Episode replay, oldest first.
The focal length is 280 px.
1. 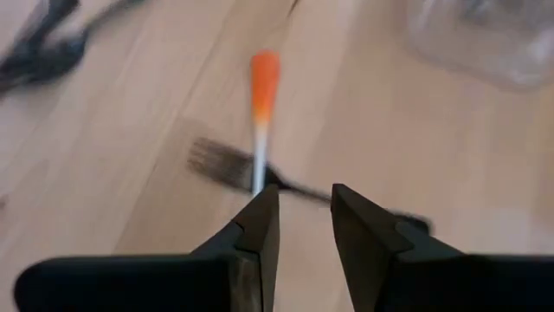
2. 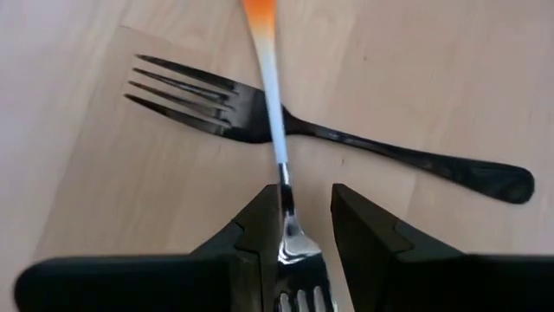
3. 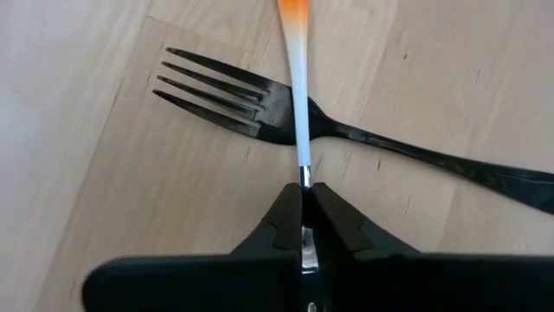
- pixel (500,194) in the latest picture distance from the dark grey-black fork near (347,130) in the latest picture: 65 millimeters.
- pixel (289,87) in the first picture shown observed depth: 205 millimeters.
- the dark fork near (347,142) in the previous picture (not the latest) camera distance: 120 millimeters.
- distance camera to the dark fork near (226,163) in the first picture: 184 millimeters.
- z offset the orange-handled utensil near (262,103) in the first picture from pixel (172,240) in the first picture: 29 millimeters.
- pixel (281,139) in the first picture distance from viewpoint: 196 millimeters.
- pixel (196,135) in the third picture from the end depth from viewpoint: 185 millimeters.
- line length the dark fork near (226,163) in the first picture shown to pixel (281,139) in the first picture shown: 40 millimeters.
